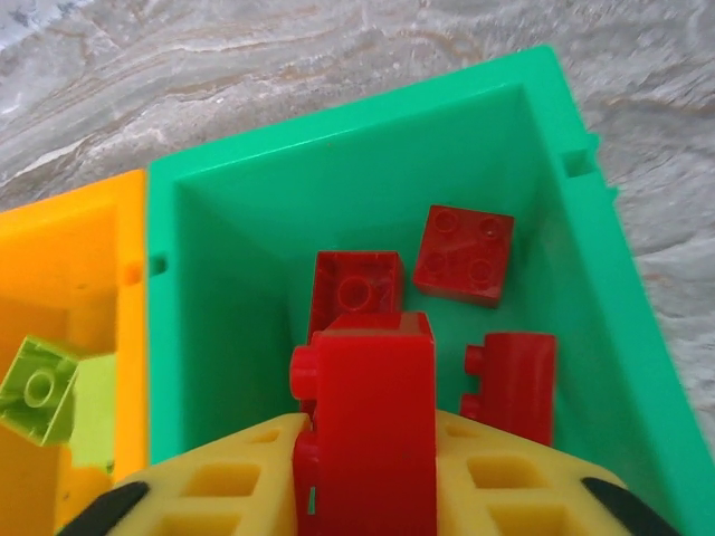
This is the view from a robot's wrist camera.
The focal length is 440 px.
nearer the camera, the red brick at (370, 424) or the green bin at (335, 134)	red brick
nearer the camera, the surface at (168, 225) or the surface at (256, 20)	surface at (168, 225)
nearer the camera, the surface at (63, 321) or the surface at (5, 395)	surface at (5, 395)
